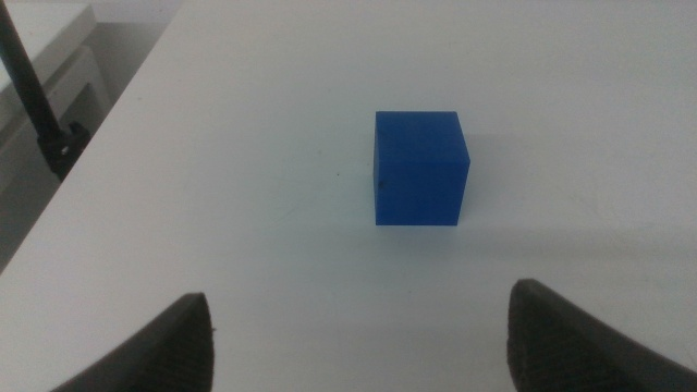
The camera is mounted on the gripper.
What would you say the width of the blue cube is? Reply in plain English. It measures about 4.9 cm.
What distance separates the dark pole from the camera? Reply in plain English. Roughly 42.5 cm.
